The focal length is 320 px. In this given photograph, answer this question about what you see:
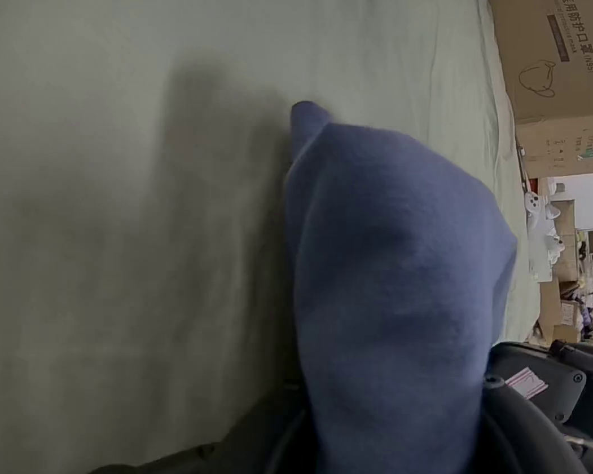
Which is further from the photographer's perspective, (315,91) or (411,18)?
(411,18)

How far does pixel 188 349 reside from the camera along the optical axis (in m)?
0.080

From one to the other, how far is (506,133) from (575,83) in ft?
1.301

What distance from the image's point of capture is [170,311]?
0.253 feet

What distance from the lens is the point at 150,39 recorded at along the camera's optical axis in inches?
2.78

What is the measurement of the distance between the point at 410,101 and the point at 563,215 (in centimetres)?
191.6

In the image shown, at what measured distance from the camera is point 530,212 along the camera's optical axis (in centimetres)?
75.7

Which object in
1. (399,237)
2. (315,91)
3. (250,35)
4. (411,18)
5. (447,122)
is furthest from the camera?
(447,122)

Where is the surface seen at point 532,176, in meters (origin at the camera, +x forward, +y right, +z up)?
(1.033, 0.936, 0.255)

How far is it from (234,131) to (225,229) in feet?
0.094

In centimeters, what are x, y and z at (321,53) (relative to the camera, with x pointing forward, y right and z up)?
(12.0, 0.6, 7.6)

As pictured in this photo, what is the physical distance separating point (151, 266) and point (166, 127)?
34 mm

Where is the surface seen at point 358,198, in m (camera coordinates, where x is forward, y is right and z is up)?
(0.074, 0.014, 0.009)

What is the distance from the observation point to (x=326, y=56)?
4.81 inches

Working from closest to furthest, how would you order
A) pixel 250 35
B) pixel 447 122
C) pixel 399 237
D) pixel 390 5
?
pixel 399 237 < pixel 250 35 < pixel 390 5 < pixel 447 122

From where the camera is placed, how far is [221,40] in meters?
0.086

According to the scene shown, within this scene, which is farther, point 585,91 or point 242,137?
point 585,91

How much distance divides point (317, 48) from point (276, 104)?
0.039 metres

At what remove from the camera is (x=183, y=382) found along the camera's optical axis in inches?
3.04

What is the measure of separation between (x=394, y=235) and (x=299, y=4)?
0.105m

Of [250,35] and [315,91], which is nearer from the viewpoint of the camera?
[250,35]

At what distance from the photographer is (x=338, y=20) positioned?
0.130 m

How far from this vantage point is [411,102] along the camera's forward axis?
18.1 cm
